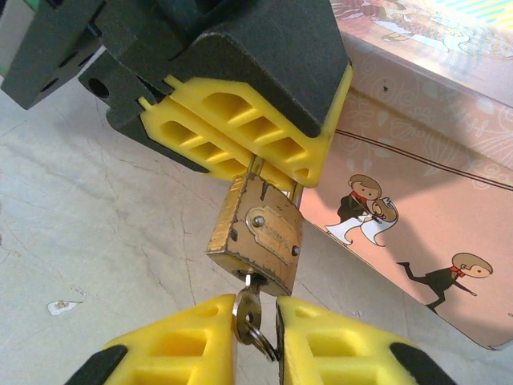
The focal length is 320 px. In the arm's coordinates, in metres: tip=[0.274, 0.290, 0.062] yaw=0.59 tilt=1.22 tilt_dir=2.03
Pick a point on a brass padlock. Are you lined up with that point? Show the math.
Brass padlock: at (256, 232)
Going straight down, the gripper lands at: (257, 312)
Offset right in the image ~ -0.007 m
Offset up in the image ~ 0.014 m
Image right, in the arm's axes = (cos(yaw), sin(yaw)) = (cos(0.59), sin(0.59)) = (0.831, 0.556)
Image up, in the arm's axes = (-sin(yaw), cos(yaw)) = (-0.556, 0.831)
Move = offset right * image right + offset up * image up = -0.007 * (0.831, 0.556) + 0.014 * (-0.556, 0.831) = (-0.014, 0.008) m
Target = tip + move = (0.274, 0.290) + (-0.014, 0.008) = (0.260, 0.298) m
Distance to move = sqrt((-0.014)**2 + 0.008**2) = 0.016 m
Lined up (within 0.02 m)? 0.016 < 0.02, so yes
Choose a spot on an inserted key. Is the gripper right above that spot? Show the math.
Inserted key: at (248, 310)
Going straight down, the gripper lands at: (257, 312)
Offset right in the image ~ -0.006 m
Offset up in the image ~ -0.004 m
Image right, in the arm's axes = (cos(yaw), sin(yaw)) = (cos(0.59), sin(0.59)) = (0.831, 0.556)
Image up, in the arm's axes = (-sin(yaw), cos(yaw)) = (-0.556, 0.831)
Move = offset right * image right + offset up * image up = -0.006 * (0.831, 0.556) + (-0.004) * (-0.556, 0.831) = (-0.003, -0.007) m
Target = tip + move = (0.274, 0.290) + (-0.003, -0.007) = (0.271, 0.283) m
Distance to move = sqrt((-0.003)**2 + (-0.007)**2) = 0.008 m
Lined up (within 0.02 m)? 0.008 < 0.02, so yes
